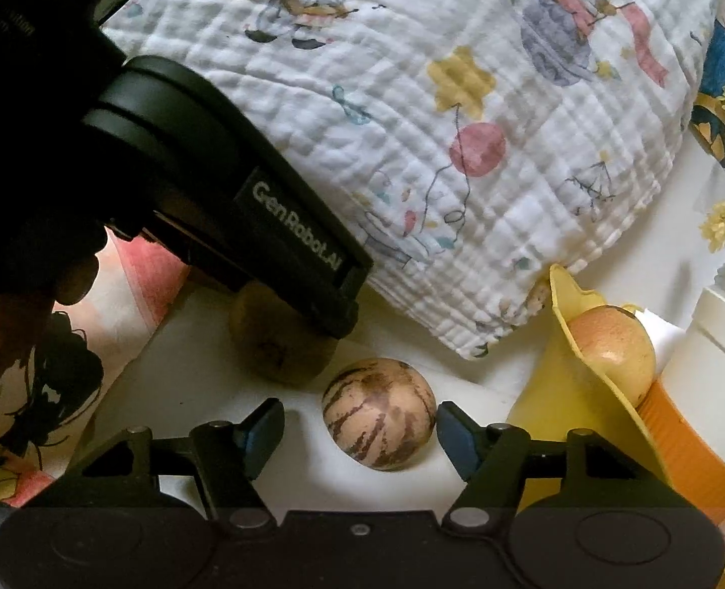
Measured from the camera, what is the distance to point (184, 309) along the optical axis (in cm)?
19.4

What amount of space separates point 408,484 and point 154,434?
0.384 feet

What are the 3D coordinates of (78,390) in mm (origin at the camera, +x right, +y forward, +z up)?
(-123, 125, -39)

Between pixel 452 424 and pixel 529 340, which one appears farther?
pixel 529 340

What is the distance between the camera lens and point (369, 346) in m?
0.229

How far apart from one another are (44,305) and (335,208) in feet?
0.408

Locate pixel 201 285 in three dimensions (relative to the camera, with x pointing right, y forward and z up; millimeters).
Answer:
(-97, 212, 6)

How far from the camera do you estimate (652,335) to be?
168 mm

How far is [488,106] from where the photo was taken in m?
0.139

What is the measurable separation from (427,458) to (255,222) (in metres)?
0.152

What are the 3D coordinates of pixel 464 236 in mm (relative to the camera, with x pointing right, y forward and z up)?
(47, 169, 27)

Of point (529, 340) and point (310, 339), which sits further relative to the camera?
point (529, 340)

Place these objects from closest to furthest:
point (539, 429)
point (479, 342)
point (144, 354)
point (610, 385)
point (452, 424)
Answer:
point (610, 385) < point (452, 424) < point (539, 429) < point (144, 354) < point (479, 342)

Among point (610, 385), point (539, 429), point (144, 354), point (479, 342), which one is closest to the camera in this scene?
point (610, 385)

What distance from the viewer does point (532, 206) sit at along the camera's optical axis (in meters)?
0.160

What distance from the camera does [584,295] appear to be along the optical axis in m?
0.174

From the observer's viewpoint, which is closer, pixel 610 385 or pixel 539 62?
pixel 610 385

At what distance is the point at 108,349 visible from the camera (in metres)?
0.150

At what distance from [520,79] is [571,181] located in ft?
0.172

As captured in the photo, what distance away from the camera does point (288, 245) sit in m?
0.085

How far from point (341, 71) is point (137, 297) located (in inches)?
6.14

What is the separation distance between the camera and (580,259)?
177 mm

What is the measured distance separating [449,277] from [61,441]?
0.188m
